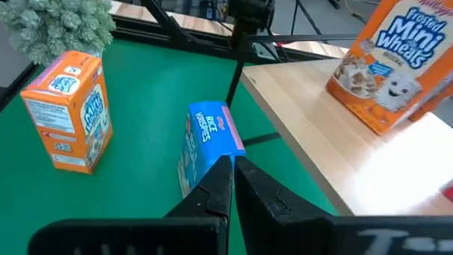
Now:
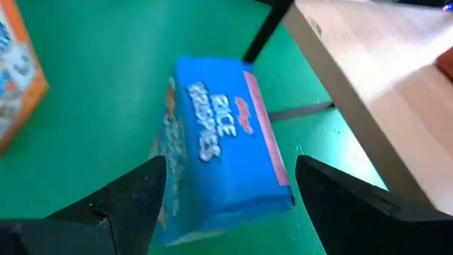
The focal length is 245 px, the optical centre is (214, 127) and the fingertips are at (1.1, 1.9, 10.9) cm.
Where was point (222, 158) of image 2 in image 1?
[211, 140]
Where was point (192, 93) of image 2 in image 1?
[197, 117]
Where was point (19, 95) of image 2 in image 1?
[102, 136]
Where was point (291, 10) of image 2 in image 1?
[242, 73]
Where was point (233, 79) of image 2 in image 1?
[216, 109]
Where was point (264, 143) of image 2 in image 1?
[230, 133]
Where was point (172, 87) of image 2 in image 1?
[188, 117]
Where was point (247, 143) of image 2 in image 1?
[222, 134]
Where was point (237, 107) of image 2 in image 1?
[218, 120]
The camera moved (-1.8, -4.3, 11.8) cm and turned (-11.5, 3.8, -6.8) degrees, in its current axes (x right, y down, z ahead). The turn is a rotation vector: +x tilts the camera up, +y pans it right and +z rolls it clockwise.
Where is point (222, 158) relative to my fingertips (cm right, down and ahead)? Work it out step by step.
Same point in image 1: (211, 140)
Lens distortion: small
With the camera's turn undone = (211, 140) rotated by (11.5, -3.8, 6.8) degrees = (196, 89)
Parallax in y = 89 - 158 = -69 px
Pixels from centre = 89 - 127 = -38 px
Depth = (focal length · move down - pixels from centre · move ahead) / parallax = (245 · (-4.3) - (-38) · 11.8) / (-69) = (-1053.5 - (-448.4)) / (-69) = -605.1 / (-69) = 8.8 cm
Right of the camera = (x - centre x) · depth / focal length = (222 - 214) · 8.8 / 245 = 0.3 cm
Down from the camera = (y - centre y) · depth / focal length = (158 - 127) · 8.8 / 245 = 1.1 cm
From the fingertips = (right, down, depth) - fingertips = (0.3, 1.1, 8.8) - (1.1, 1.9, 10.9) = (-0.8, -0.8, -2.1) cm
Is that point where the fingertips would close? maybe
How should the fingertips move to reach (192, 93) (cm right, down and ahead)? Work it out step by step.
Same point in image 1: (197, 117)
Lens distortion: small
With the camera's turn undone = (197, 117) rotated by (11.5, -3.8, 6.8) degrees = (184, 63)
Parallax in y = 63 - 93 = -30 px
Pixels from centre = 63 - 127 = -64 px
Depth = (focal length · move down - pixels from centre · move ahead) / parallax = (245 · (-4.3) - (-64) · 11.8) / (-30) = (-1053.5 - (-755.2)) / (-30) = -298.3 / (-30) = 9.9 cm
Right of the camera = (x - centre x) · depth / focal length = (192 - 214) · 9.9 / 245 = -0.9 cm
Down from the camera = (y - centre y) · depth / focal length = (93 - 127) · 9.9 / 245 = -1.4 cm
From the fingertips = (right, down, depth) - fingertips = (-0.9, -1.4, 9.9) - (1.1, 1.9, 10.9) = (-2.0, -3.3, -1.0) cm
Is that point where the fingertips would close? no
